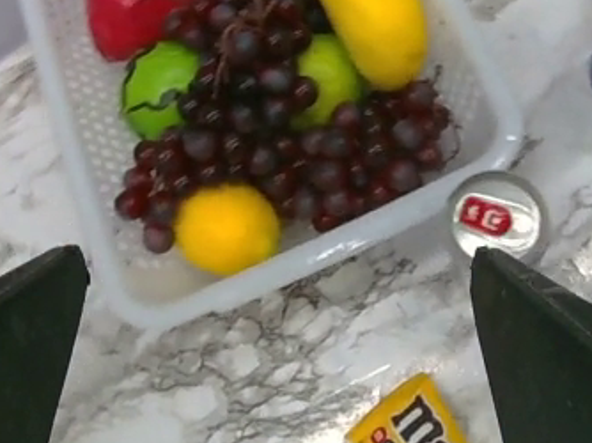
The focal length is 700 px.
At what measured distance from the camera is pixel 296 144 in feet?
1.488

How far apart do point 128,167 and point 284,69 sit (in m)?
0.138

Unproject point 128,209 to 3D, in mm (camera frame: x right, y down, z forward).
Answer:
(-106, -8, 441)

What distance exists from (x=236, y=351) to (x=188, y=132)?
0.164 metres

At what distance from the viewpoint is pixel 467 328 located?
46.0cm

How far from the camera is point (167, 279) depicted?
1.485ft

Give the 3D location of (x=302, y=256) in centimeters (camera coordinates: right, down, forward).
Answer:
(0.4, 1.9, 38.8)

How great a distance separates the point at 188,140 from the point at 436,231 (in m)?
0.180

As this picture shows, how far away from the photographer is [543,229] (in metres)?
0.335

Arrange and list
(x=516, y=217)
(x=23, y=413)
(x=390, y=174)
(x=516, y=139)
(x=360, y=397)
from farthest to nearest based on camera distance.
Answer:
(x=360, y=397)
(x=390, y=174)
(x=516, y=139)
(x=516, y=217)
(x=23, y=413)

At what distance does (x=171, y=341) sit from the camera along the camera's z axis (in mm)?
512

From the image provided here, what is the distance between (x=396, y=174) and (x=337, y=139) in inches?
1.68

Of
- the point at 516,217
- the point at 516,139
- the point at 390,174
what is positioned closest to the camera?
the point at 516,217

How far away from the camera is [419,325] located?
0.469 m

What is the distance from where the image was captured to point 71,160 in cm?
44.4

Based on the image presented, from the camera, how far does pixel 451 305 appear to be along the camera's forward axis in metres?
0.466

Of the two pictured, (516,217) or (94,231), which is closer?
(516,217)

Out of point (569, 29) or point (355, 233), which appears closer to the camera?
point (355, 233)

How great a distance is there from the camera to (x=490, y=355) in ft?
0.455

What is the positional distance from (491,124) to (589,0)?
0.575 feet

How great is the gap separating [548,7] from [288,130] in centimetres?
21.6

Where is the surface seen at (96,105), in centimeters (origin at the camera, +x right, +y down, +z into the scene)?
(-14.1, -8.3, 48.9)

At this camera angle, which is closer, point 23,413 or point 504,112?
point 23,413
